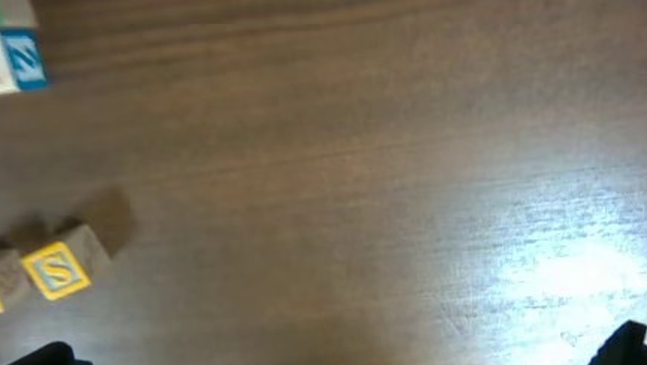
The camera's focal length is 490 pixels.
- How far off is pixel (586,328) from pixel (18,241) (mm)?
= 383
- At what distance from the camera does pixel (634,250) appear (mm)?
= 313
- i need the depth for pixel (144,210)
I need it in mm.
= 305
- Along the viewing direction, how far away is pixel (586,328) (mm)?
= 328
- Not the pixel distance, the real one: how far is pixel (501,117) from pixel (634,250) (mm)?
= 128
